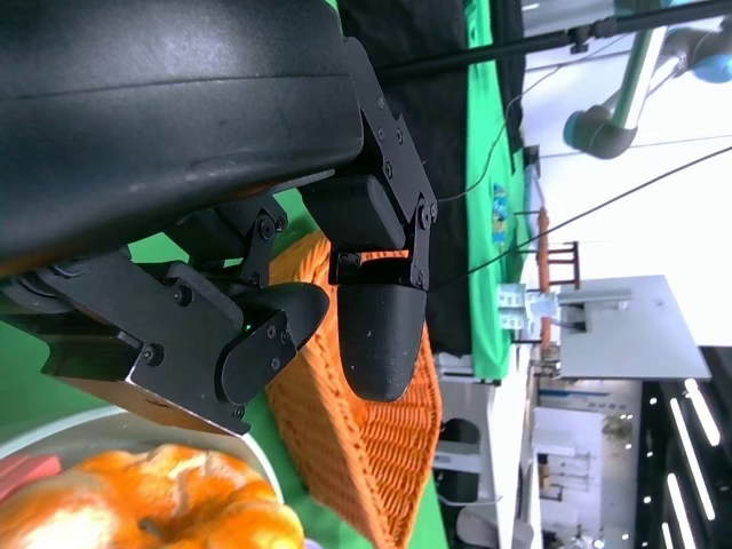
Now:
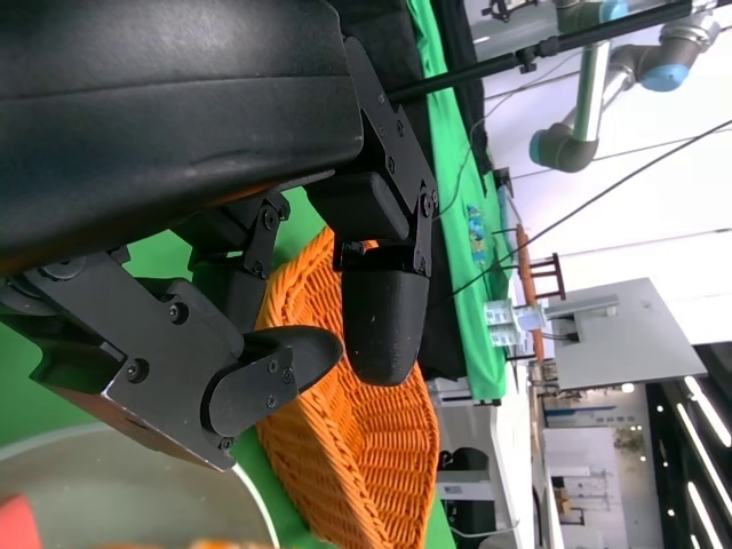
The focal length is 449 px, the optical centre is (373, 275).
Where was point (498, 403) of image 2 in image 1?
[498, 383]
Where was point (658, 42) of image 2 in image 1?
[718, 29]
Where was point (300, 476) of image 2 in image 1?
[305, 444]
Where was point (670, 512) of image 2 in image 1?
[646, 499]
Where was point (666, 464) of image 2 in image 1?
[650, 454]
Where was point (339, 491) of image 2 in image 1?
[342, 465]
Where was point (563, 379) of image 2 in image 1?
[565, 366]
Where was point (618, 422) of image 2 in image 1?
[609, 409]
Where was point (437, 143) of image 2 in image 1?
[472, 118]
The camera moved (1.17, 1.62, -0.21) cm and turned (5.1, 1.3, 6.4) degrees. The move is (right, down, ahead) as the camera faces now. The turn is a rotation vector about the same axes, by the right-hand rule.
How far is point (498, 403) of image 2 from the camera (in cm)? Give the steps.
Match in image 1: (498, 383)
Lens distortion: small
With the camera's turn undone = (498, 383) rotated by (-5.1, -1.3, -6.4) degrees = (504, 411)
Parallax in y = 411 - 403 = 8 px, too small to triangulate
Depth ~ 98.3 cm
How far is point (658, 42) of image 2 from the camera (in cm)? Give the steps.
Match in image 1: (718, 29)
Lens distortion: small
With the camera's turn undone = (718, 29) rotated by (-5.1, -1.3, -6.4) degrees = (661, 49)
Parallax in y = 49 - 42 = 7 px, too small to triangulate
Depth ~ 139.7 cm
